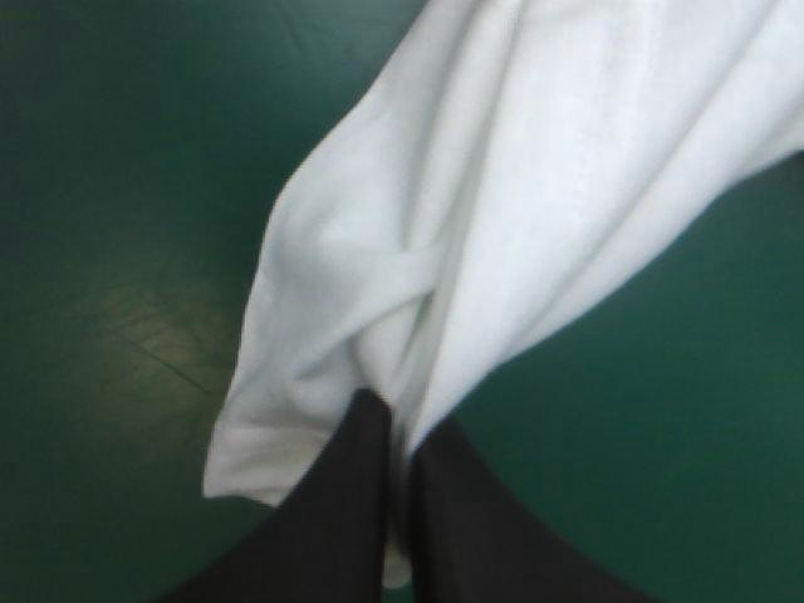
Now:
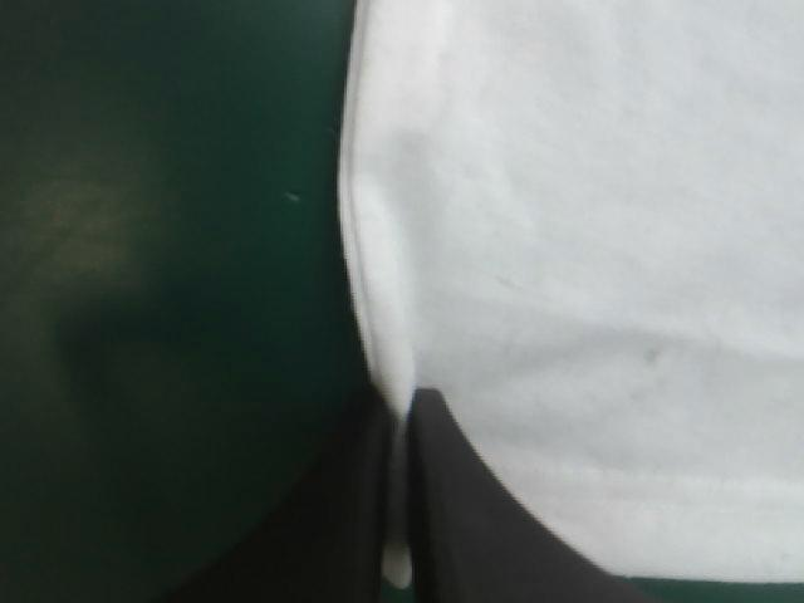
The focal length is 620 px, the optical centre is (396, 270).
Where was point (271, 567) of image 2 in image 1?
on the gripper
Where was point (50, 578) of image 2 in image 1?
out of view
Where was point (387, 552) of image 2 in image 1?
on the gripper
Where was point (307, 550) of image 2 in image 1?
on the gripper
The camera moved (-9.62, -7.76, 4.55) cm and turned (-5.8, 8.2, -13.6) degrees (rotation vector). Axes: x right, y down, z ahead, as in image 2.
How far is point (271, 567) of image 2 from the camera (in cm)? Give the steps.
Match in image 1: it moves with the camera, so can't triangulate
Estimated depth ~ 6.4 cm
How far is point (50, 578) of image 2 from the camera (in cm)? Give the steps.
Match in image 1: out of view, so can't triangulate
Estimated depth ~ 12.0 cm
